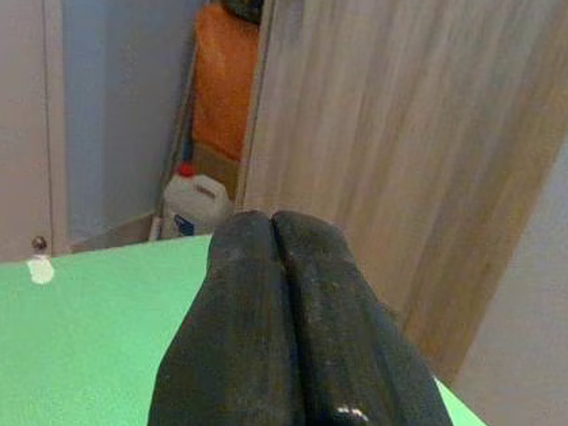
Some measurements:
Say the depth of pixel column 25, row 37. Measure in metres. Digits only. 0.863
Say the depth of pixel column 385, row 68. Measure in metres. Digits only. 0.827
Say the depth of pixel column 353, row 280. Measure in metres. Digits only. 0.074
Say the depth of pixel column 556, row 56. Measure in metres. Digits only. 0.680
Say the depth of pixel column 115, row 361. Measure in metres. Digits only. 0.372
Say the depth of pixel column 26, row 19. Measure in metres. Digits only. 0.853
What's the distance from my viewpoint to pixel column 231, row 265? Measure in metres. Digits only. 0.076
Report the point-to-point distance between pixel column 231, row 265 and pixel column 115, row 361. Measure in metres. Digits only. 0.328
